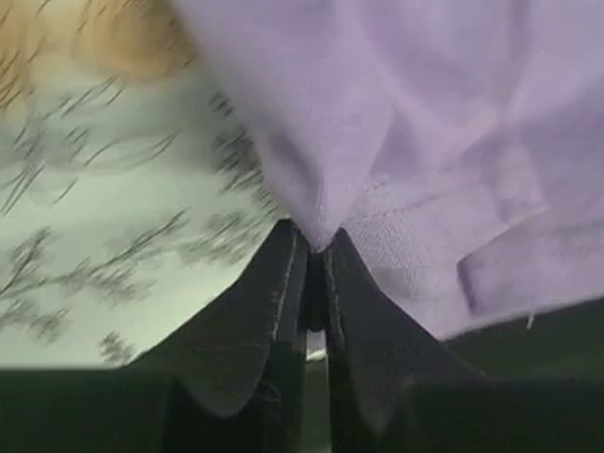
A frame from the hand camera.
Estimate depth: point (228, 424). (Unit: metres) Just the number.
0.043
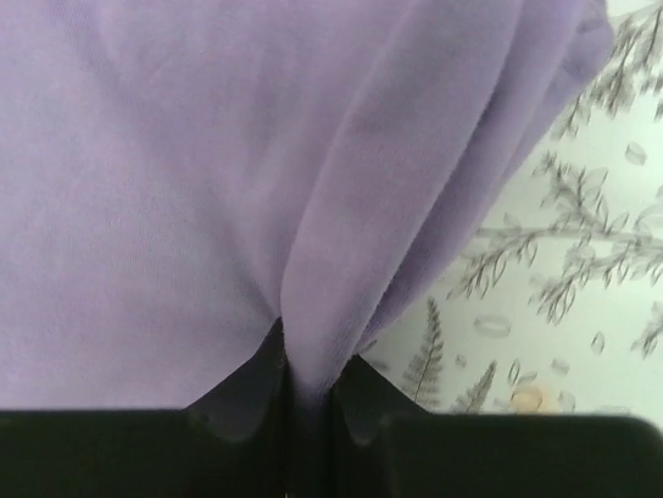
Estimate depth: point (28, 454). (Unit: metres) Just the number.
0.031
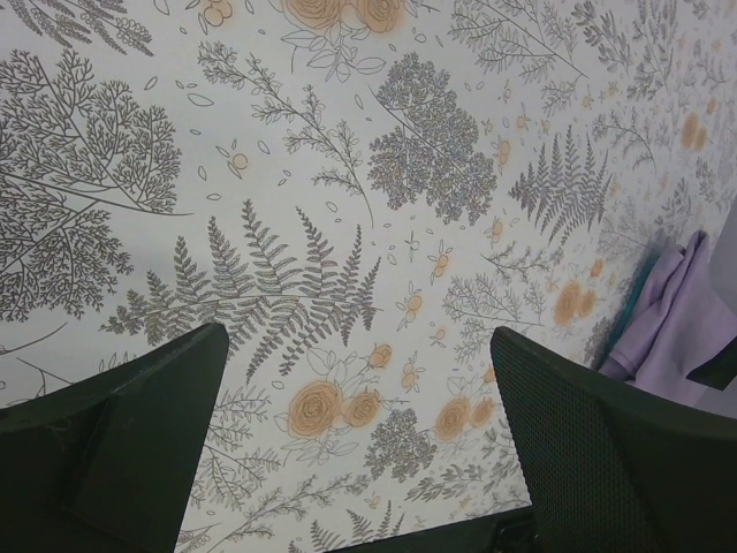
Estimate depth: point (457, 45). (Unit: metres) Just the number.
0.278
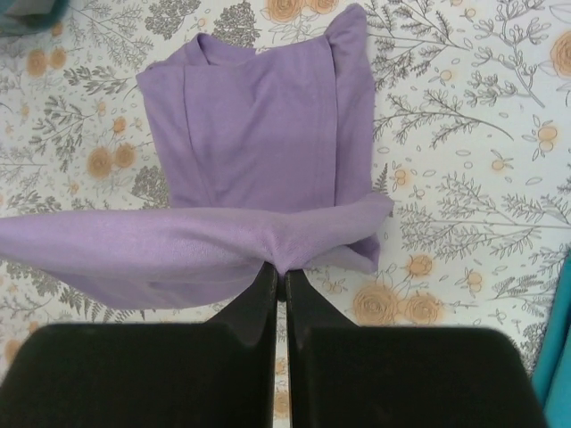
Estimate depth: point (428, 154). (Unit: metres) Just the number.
0.308
